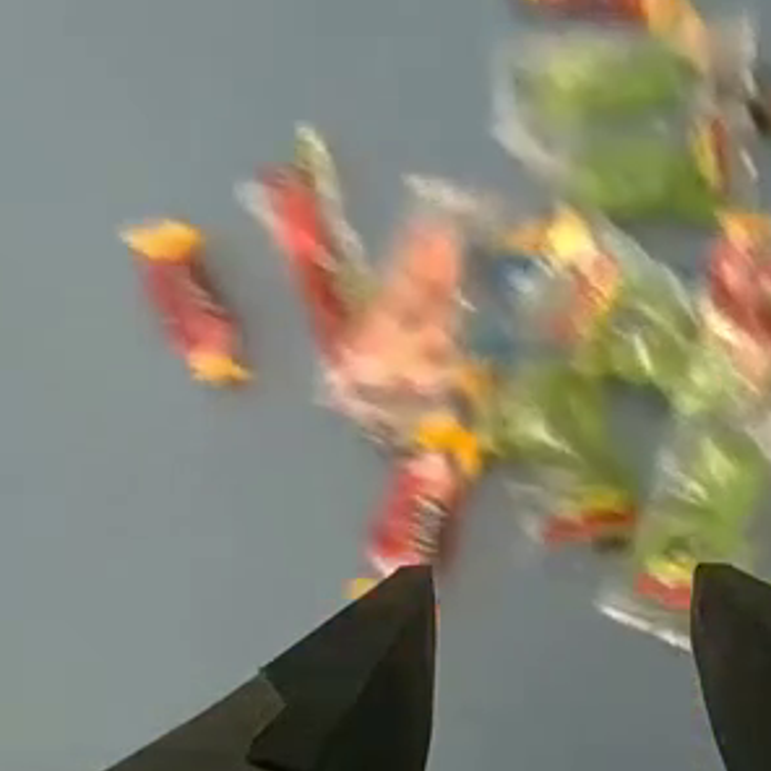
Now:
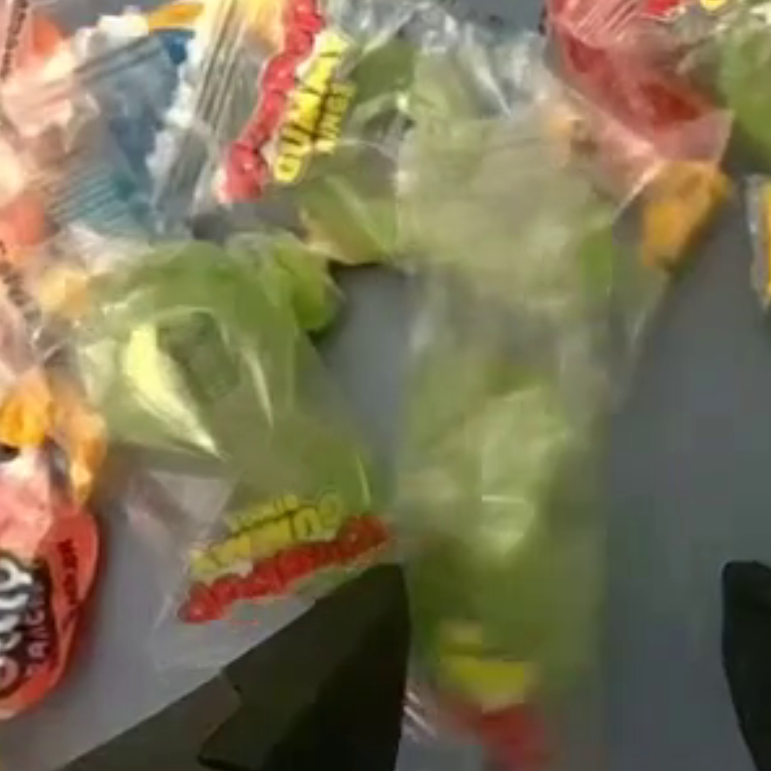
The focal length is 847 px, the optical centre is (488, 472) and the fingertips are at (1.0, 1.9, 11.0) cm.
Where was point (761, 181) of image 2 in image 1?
out of view
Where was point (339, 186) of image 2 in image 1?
[608, 342]
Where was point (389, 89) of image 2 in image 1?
[638, 301]
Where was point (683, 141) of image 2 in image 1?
out of view
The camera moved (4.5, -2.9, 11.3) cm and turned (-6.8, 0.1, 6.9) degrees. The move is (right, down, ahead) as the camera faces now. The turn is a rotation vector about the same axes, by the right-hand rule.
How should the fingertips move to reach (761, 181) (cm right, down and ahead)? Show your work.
Same point in image 1: out of view, so can't triangulate
Depth by eye ≈ 10.6 cm
Right of the camera = (x - centre x) * depth / focal length = (761 - 488) * 10.6 / 847 = 3.4 cm
Down from the camera = (y - centre y) * depth / focal length = (181 - 472) * 10.6 / 847 = -3.6 cm
From the fingertips = (right, down, depth) - fingertips = (3.4, -3.6, 10.6) - (1.0, 1.9, 11.0) = (2.4, -5.5, -0.4) cm
If I closed now, would that point be between the fingertips? no
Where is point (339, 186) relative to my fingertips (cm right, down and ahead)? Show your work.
Same point in image 1: (608, 342)
Lens distortion: small
Without the rotation = (608, 342) rotated by (6.8, -0.1, -6.9) degrees = (587, 223)
Shift in x = 587 - 339 = 248 px
Pixels from centre = 587 - 488 = 99 px
Depth = (focal length * move right - pixels from centre * move ahead) / shift = (847 * 4.5 - 99 * 11.3) / 248 = (3811.5 - 1118.7) / 248 = 2692.8 / 248 = 10.9 cm
Right of the camera = (x - centre x) * depth / focal length = (339 - 488) * 10.9 / 847 = -1.9 cm
Down from the camera = (y - centre y) * depth / focal length = (186 - 472) * 10.9 / 847 = -3.7 cm
From the fingertips = (right, down, depth) - fingertips = (-1.9, -3.7, 10.9) - (1.0, 1.9, 11.0) = (-2.9, -5.6, -0.1) cm
If I closed now, would that point be between the fingertips? no
